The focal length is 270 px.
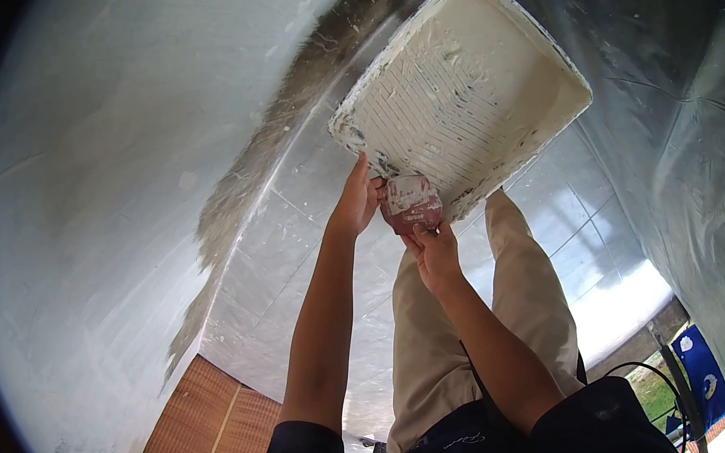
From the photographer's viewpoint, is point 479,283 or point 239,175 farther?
point 479,283

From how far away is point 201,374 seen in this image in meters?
1.910

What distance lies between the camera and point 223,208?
2.280 ft

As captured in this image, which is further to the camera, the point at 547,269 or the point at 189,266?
the point at 189,266

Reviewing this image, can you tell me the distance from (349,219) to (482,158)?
24.6 cm

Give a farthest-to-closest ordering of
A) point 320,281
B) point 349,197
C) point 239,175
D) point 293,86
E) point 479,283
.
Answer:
point 479,283 → point 239,175 → point 293,86 → point 349,197 → point 320,281

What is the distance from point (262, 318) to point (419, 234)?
1.349 meters

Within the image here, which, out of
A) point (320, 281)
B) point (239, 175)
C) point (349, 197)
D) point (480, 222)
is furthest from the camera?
point (480, 222)

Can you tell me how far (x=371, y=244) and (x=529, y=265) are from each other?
0.690 meters

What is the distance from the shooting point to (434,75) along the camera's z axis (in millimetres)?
370

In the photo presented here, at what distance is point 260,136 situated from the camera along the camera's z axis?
0.601m

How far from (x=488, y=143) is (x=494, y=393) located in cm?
38.6

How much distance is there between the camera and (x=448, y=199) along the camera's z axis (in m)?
0.463

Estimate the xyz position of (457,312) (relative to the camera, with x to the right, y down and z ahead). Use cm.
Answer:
(13.4, 12.3, 35.4)

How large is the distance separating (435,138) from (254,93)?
327 mm

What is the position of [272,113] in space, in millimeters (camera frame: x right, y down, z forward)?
(-210, -260, 562)

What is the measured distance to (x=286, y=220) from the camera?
1.113 meters

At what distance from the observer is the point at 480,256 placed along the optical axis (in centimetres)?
102.3

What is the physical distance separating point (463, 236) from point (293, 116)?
0.745 meters

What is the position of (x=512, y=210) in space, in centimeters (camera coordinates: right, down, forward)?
(42.4, -4.7, 68.6)

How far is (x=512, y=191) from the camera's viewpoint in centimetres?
88.3

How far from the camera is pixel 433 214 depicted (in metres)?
0.434

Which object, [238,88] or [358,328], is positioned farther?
[358,328]
